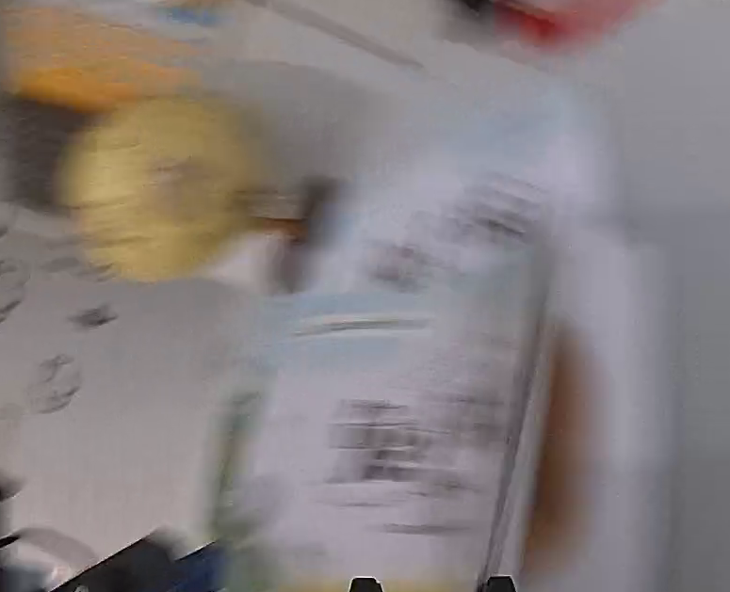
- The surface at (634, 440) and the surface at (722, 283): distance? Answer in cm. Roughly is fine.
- 5 cm
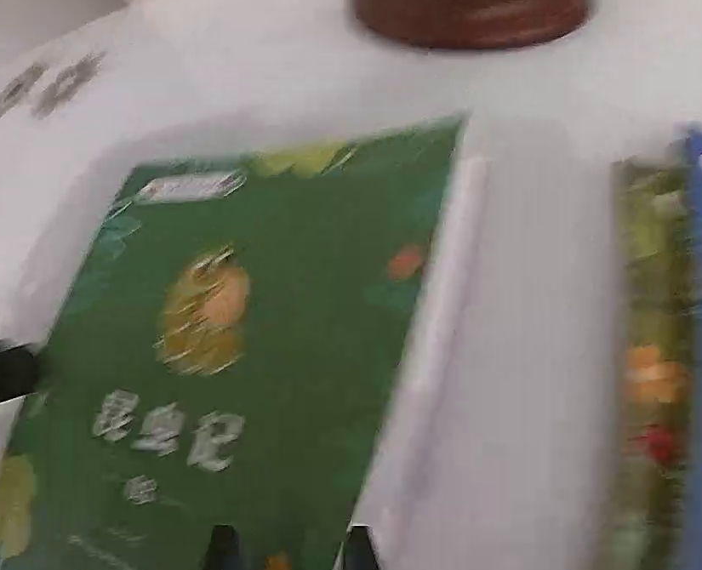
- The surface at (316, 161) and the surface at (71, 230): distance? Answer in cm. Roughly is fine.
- 15 cm
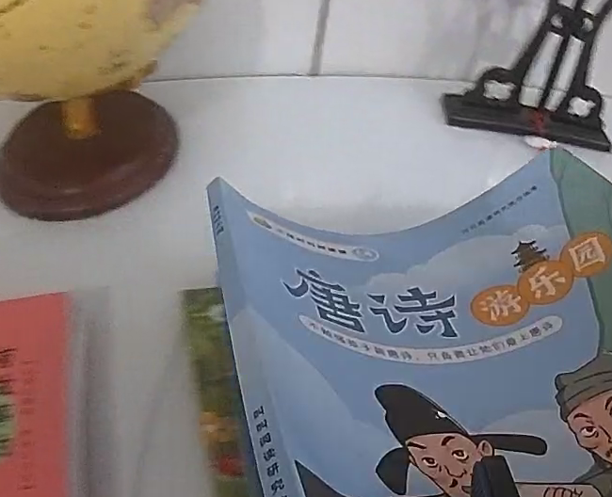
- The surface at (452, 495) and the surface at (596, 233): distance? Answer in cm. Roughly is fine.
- 12 cm
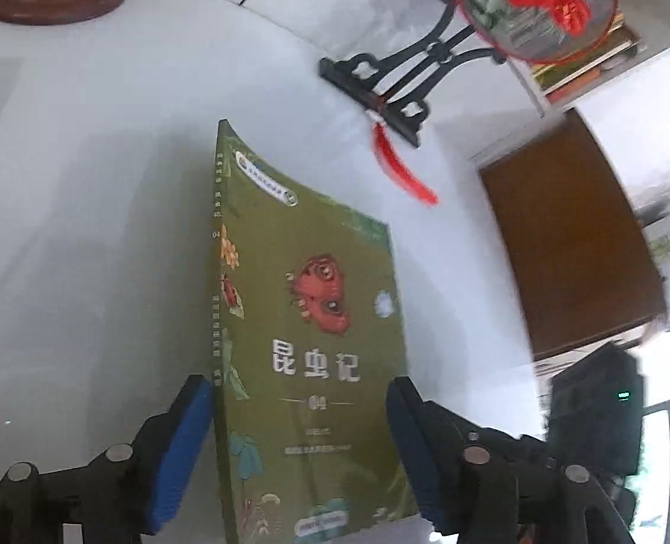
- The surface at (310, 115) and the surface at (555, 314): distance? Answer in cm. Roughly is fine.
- 46 cm
